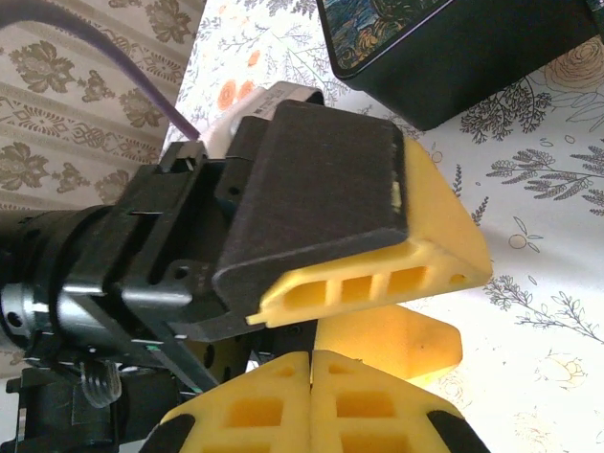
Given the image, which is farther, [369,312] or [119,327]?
[369,312]

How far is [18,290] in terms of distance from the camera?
119mm

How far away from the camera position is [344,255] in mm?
72

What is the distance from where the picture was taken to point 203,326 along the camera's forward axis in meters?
0.076

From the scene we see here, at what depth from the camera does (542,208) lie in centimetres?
19.4

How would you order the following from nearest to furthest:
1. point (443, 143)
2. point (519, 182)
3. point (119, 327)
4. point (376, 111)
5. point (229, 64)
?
point (119, 327)
point (519, 182)
point (443, 143)
point (376, 111)
point (229, 64)

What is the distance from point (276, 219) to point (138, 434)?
37.4cm

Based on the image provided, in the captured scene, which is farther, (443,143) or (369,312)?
(443,143)

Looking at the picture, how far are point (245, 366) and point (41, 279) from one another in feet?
0.231

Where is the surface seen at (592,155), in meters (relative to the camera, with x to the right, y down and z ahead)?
(0.144, -0.035, 0.182)

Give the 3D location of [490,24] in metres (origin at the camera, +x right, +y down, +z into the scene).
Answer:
(0.087, -0.093, 0.170)

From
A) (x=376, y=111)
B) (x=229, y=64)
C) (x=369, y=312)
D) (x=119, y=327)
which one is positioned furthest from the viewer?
(x=229, y=64)

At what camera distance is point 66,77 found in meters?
0.527

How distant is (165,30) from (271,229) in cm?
64.2

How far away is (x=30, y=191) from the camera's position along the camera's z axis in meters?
0.536

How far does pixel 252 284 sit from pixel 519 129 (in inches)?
7.94

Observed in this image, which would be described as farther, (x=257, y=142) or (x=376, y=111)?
(x=376, y=111)

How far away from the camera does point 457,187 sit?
22.9cm

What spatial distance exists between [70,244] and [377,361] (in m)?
0.115

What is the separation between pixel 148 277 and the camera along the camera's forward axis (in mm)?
76

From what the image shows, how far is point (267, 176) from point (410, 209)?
0.104 ft

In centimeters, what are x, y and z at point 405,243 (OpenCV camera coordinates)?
(2.0, 0.3, 7.4)

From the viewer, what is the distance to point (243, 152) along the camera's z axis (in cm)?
10.2
